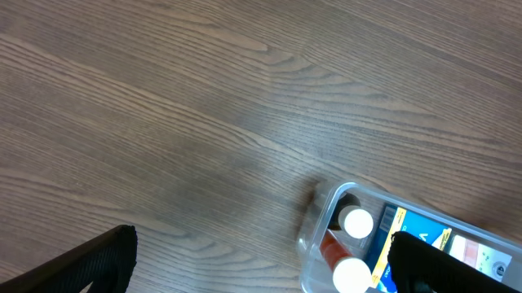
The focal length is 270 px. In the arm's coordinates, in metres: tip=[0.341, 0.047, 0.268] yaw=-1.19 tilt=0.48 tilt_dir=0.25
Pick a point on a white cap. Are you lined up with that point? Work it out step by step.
White cap: pixel (356, 220)
Where the gripper would land: (247, 174)
Offset right in the image ~ 0.106 m
Offset up in the image ~ -0.035 m
Image right, in the arm's axes = (cos(yaw), sin(yaw)) = (cos(-1.19), sin(-1.19)) = (0.372, -0.928)
Image up, in the arm's axes = (-sin(yaw), cos(yaw)) = (0.928, 0.372)
Move = offset right * image right + offset up * image up = 0.106 * (0.372, -0.928) + (-0.035) * (0.928, 0.372) = (0.007, -0.111) m
Target = tip + move = (0.341, 0.047) + (0.007, -0.111) = (0.348, -0.064) m
Distance to move = sqrt(0.007**2 + (-0.111)**2) = 0.111 m
Lined up (within 0.02 m)? 0.111 >= 0.02, so no
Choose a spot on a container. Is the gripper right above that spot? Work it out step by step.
Container: pixel (316, 277)
Where the gripper would land: (247, 174)
Offset right in the image ~ 0.100 m
Offset up in the image ~ -0.147 m
Image right, in the arm's axes = (cos(yaw), sin(yaw)) = (cos(-1.19), sin(-1.19)) = (0.372, -0.928)
Image up, in the arm's axes = (-sin(yaw), cos(yaw)) = (0.928, 0.372)
Move = offset right * image right + offset up * image up = 0.100 * (0.372, -0.928) + (-0.147) * (0.928, 0.372) = (-0.099, -0.147) m
Target = tip + move = (0.341, 0.047) + (-0.099, -0.147) = (0.242, -0.100) m
Distance to move = sqrt((-0.099)**2 + (-0.147)**2) = 0.177 m
Lined up (within 0.02 m)? 0.177 >= 0.02, so no
